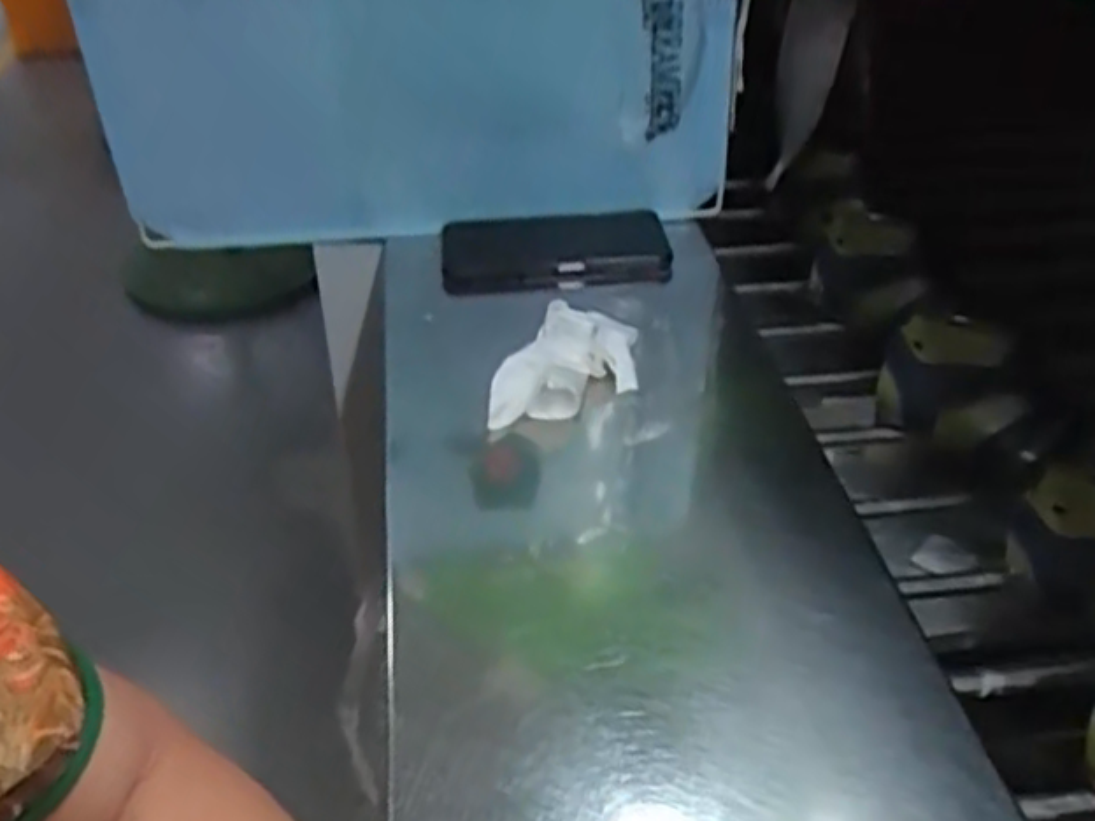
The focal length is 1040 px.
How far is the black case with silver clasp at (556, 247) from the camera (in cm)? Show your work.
Opposite edges: (441, 260), (670, 245)
Physical size ≈ 17.9 cm
Size in pixels = √((670 − 441)² + (260 − 245)²) = 229 px
Distance = focal length × physical size ÷ size in pixels = 1040 × 17.9 ÷ 229 = 81.3 cm
